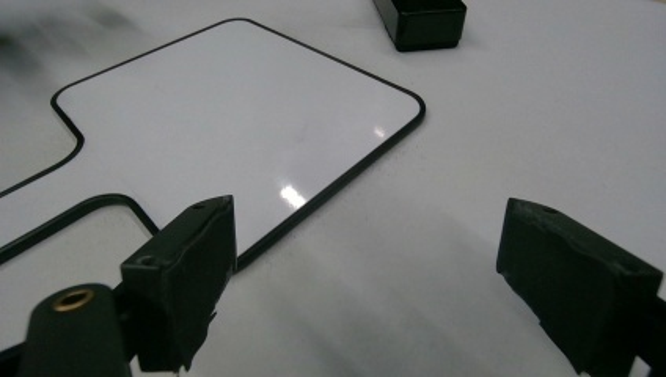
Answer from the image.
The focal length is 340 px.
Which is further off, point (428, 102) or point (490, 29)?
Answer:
point (490, 29)
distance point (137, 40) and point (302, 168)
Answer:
22.5 centimetres
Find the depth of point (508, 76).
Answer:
22.6 centimetres
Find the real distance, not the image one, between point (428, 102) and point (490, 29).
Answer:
11.7 centimetres
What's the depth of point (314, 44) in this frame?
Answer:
26.6 centimetres
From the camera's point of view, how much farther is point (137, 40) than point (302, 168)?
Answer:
11.8 centimetres
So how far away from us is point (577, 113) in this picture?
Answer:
19.8 centimetres
